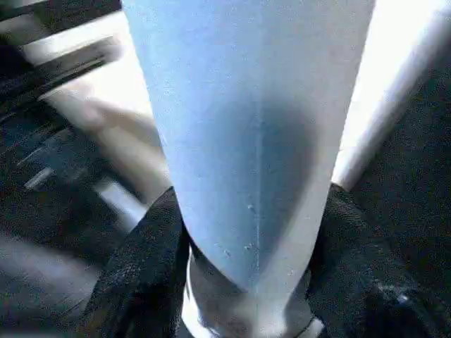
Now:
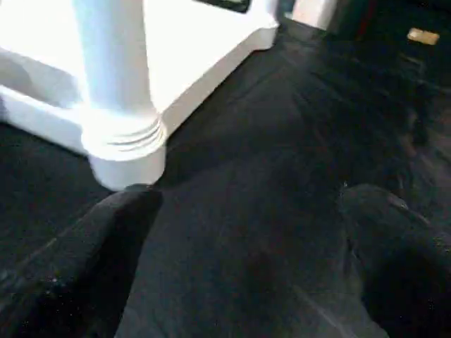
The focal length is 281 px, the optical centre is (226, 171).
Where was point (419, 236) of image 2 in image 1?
on the gripper
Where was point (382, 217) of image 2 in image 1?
on the gripper
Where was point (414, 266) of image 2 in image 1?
on the gripper
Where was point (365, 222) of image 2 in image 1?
on the gripper
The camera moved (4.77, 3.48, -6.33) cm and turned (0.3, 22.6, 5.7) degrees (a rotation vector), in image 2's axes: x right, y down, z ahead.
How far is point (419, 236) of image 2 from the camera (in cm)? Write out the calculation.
Same point in image 1: it moves with the camera, so can't triangulate
Estimated depth ≈ 6.7 cm
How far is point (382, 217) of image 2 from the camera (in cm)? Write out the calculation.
Same point in image 1: it moves with the camera, so can't triangulate
Estimated depth ≈ 7.5 cm
